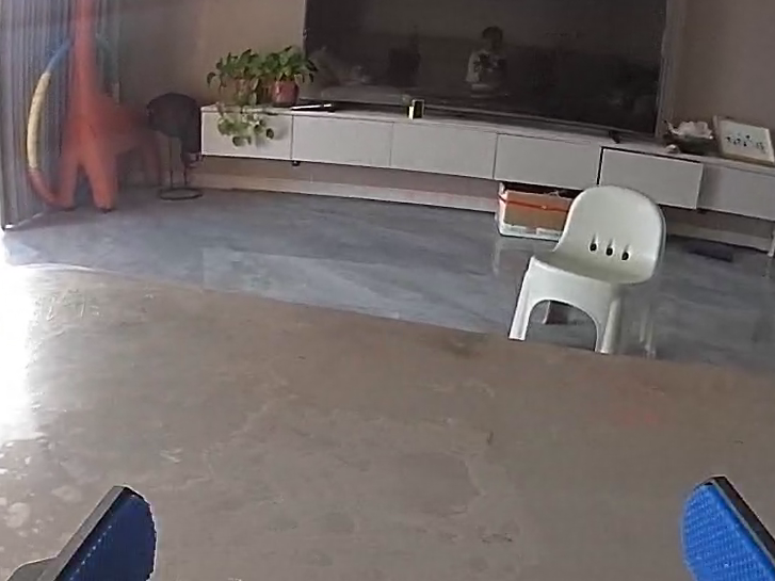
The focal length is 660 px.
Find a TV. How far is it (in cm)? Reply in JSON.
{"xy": [488, 22], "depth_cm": 259.1}
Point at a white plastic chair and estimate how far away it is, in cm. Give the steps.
Position in the image: (596, 269)
Endpoints: (531, 257), (652, 277)
Size in the image = √((652 - 531)² + (277 - 257)²) = 123 px
Physical size ≈ 31.1 cm
Depth = focal length × physical size / size in the image = 660 × 31.1 / 123 = 166.9 cm
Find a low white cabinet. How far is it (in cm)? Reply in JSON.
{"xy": [482, 148], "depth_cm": 269.3}
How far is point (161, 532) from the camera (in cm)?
39.6
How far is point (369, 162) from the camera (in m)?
2.791
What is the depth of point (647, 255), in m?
1.571
